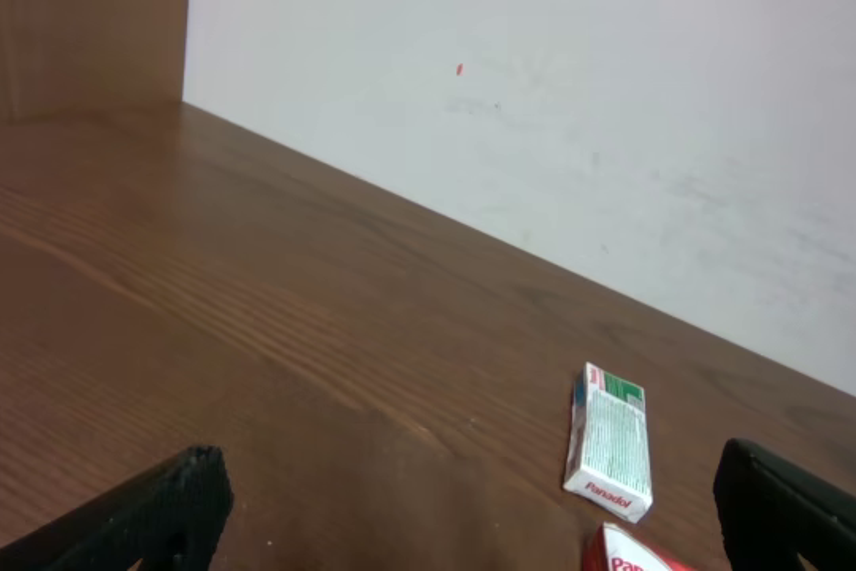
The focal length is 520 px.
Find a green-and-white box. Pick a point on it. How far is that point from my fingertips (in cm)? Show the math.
Where the fingertips would meet: at (455, 469), depth ≈ 9.5 cm
Green-and-white box: at (609, 454), depth ≈ 32.7 cm
Forward = object depth - fingertip depth = 32.7 - 9.5 = 23.2 cm
Right of the fingertips ≈ 9.6 cm
Down from the fingertips ≈ 7.3 cm
Total distance = √(forward² + right² + down²) = √(23.2² + 9.6² + 7.3²) = 26.1 cm
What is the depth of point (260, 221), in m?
0.493
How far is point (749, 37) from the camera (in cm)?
48.2
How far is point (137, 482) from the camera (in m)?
0.075
